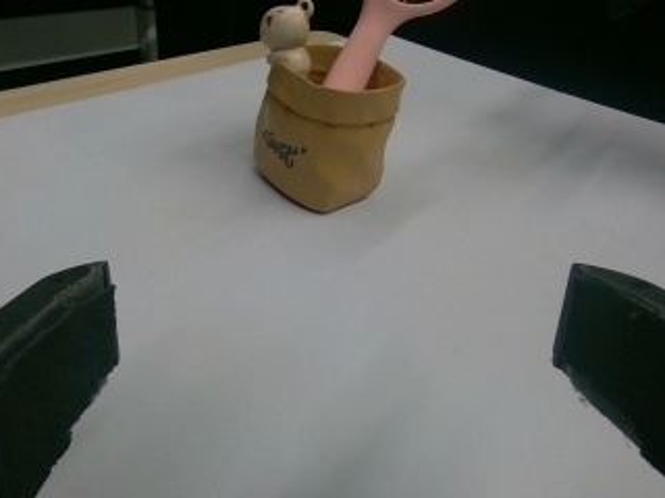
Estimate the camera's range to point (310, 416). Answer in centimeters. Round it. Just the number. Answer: 17
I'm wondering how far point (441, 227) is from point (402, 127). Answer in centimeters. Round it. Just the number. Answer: 14
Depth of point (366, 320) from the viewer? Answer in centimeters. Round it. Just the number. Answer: 22
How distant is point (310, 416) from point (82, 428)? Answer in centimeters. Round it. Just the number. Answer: 8
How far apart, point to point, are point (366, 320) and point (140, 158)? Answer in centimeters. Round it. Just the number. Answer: 19
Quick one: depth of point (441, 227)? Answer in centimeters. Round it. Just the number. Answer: 29
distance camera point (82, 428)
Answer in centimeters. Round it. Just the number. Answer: 15
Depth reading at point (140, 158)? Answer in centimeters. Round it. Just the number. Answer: 29
